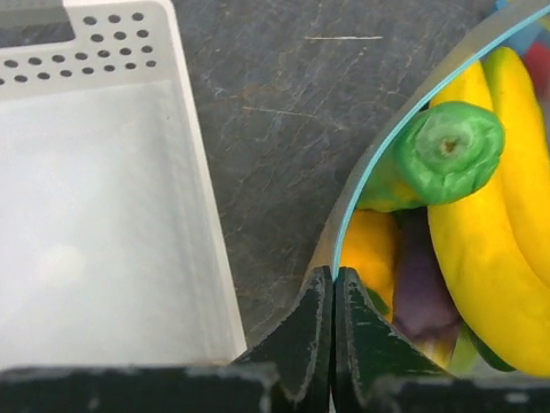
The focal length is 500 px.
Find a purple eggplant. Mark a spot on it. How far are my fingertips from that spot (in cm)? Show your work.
Where the fingertips would meet: pixel (335, 279), depth ≈ 14.9 cm
Purple eggplant: pixel (426, 316), depth ≈ 23.2 cm
Forward = object depth - fingertip depth = 23.2 - 14.9 = 8.3 cm
Right of the fingertips ≈ 4.1 cm
Down from the fingertips ≈ 2.8 cm
Distance = √(forward² + right² + down²) = √(8.3² + 4.1² + 2.8²) = 9.7 cm
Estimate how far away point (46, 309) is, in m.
0.317
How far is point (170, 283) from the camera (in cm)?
33.7
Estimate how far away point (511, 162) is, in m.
0.231
